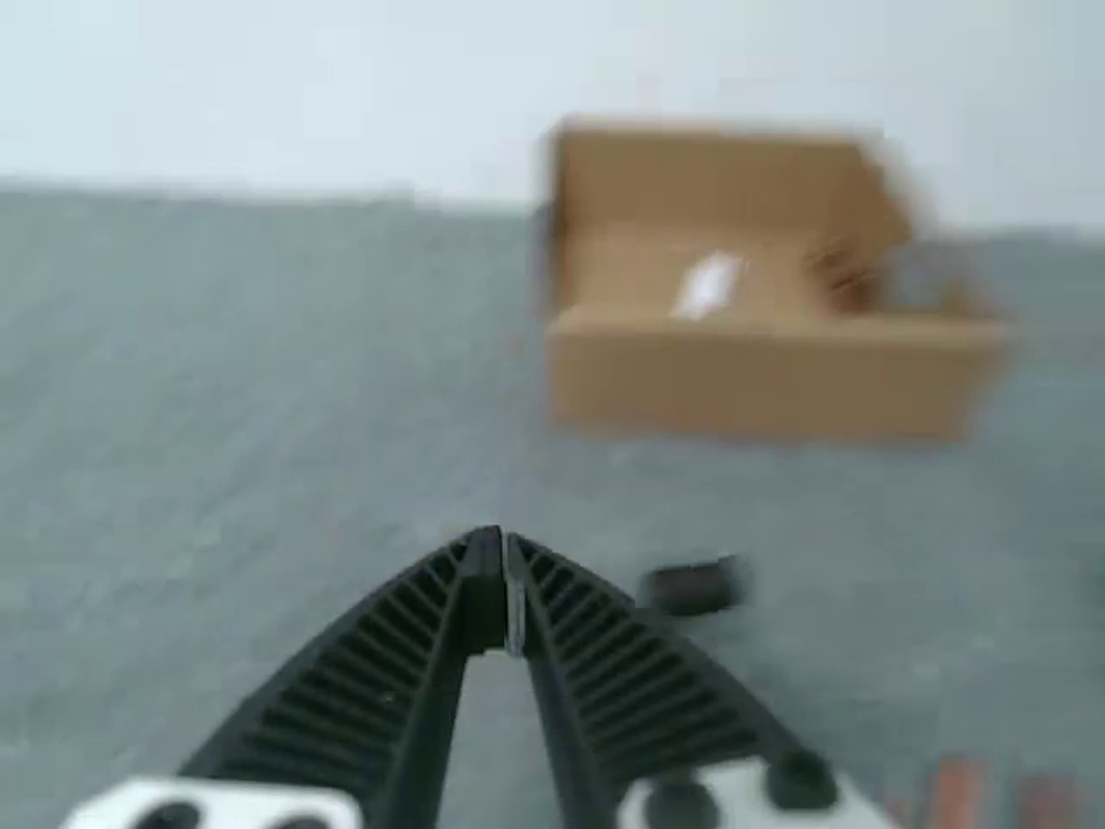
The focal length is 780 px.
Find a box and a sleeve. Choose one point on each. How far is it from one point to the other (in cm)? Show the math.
Box: at (760, 372), depth ≈ 32.6 cm
Sleeve: at (689, 588), depth ≈ 27.7 cm
Gap in the image plane ≈ 8.8 cm
Depth gap = 32.6 - 27.7 = 4.9 cm
Straight-line distance = sqrt(gap in the image plane^2 + depth gap^2) = sqrt(8.8^2 + 4.9^2) = 10.1 cm
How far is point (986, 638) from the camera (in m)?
0.285
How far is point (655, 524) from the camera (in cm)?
31.5
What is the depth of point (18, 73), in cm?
44.7
